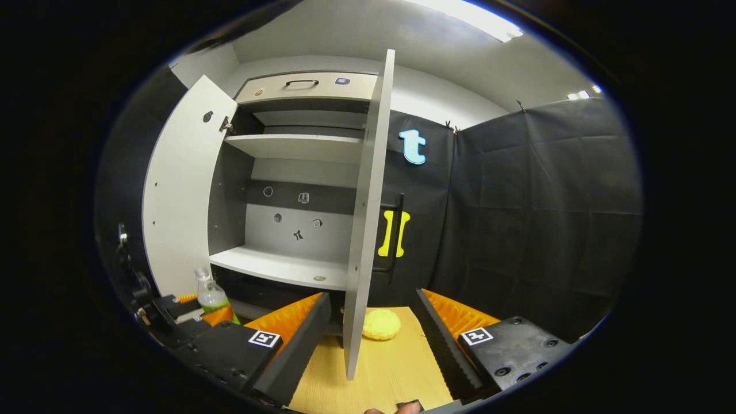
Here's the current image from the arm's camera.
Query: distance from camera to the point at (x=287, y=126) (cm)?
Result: Around 68.7 cm.
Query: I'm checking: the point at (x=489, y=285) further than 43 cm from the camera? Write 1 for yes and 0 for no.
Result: 1
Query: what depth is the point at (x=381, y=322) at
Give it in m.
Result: The point at (x=381, y=322) sits about 0.595 m away.
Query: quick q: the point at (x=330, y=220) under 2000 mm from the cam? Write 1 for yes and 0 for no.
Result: 1
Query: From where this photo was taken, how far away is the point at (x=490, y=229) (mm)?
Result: About 826 mm from the camera.
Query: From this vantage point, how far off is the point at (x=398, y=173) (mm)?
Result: Its depth is about 1084 mm.
